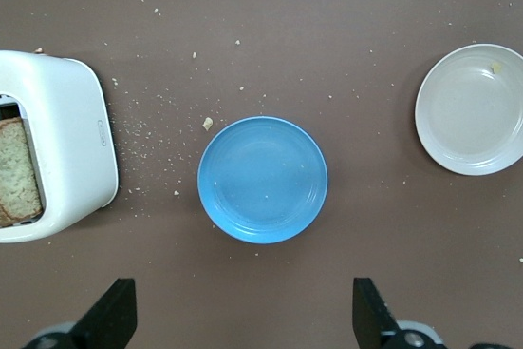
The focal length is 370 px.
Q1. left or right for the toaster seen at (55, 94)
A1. left

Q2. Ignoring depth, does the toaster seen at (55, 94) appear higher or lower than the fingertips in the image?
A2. higher

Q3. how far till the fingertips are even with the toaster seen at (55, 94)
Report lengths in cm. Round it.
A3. 27 cm

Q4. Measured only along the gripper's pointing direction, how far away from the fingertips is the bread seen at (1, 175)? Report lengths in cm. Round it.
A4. 21 cm

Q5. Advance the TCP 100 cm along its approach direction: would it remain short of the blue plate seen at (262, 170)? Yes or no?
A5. no

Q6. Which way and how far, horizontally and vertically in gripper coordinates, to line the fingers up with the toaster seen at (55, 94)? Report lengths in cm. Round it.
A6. left by 24 cm / up by 10 cm

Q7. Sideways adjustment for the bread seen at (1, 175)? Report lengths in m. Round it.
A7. left by 0.27 m

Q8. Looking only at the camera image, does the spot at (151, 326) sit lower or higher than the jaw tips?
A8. lower

